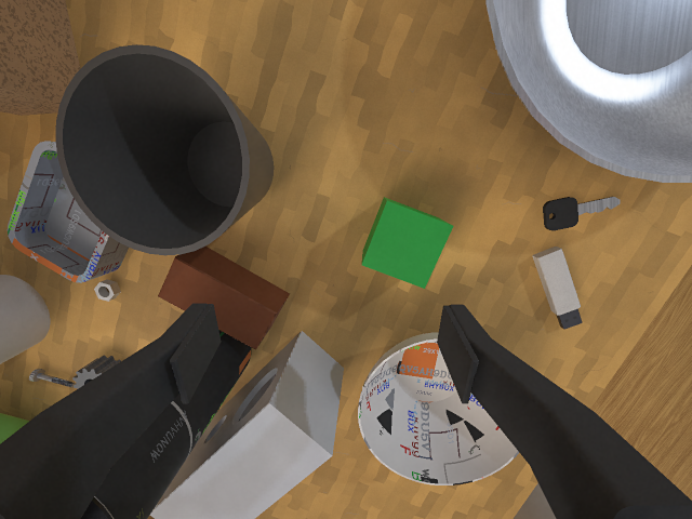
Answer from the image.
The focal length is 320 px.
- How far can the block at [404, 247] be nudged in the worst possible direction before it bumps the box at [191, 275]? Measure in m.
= 0.06
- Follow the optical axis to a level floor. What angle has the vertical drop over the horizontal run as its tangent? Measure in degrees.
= 75
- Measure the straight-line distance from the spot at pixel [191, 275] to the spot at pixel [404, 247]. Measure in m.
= 0.12
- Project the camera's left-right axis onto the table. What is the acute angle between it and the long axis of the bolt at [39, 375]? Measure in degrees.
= 15
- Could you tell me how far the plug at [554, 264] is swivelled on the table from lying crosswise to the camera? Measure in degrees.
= 65
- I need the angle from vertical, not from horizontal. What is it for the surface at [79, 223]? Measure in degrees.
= 90
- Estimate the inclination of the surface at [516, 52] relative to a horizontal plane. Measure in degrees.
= 45
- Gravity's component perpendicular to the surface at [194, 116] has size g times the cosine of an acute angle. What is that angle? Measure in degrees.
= 80
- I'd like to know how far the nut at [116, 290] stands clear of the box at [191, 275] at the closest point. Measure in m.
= 0.05
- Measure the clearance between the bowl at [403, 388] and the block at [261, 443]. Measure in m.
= 0.01
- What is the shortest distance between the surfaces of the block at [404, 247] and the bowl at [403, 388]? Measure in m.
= 0.03
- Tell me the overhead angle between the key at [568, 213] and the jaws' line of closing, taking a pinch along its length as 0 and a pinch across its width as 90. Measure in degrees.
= 14
